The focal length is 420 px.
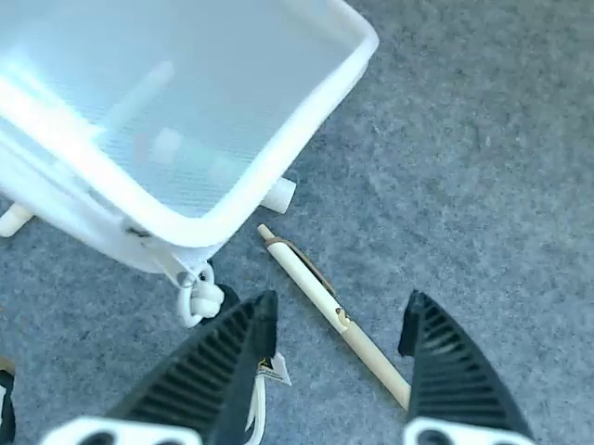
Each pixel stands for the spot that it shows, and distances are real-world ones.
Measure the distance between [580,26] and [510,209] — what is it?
144 mm

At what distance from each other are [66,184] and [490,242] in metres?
0.22

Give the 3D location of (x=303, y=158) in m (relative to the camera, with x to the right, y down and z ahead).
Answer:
(-0.002, -0.040, 0.260)

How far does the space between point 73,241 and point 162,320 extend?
7.2 cm

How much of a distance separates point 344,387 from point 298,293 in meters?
0.06

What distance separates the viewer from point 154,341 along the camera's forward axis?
23.8cm

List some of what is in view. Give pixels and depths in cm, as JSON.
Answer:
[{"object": "grey tabletop", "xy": [483, 138], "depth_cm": 26.5}, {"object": "cream pen", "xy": [362, 343], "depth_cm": 23.1}]

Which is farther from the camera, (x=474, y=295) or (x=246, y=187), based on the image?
(x=474, y=295)

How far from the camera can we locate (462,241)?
251mm

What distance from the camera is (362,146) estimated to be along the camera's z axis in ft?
0.86

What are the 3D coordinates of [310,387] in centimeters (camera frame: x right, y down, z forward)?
(0.1, 9.2, 23.4)

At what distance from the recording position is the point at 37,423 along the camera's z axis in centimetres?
22.9

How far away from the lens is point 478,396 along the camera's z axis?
8.5 cm

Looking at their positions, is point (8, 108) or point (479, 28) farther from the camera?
point (479, 28)

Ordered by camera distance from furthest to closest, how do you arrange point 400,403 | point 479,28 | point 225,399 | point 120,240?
point 479,28, point 400,403, point 120,240, point 225,399

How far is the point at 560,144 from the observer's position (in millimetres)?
265

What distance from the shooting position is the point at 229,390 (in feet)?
0.29

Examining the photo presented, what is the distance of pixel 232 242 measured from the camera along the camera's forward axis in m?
0.25
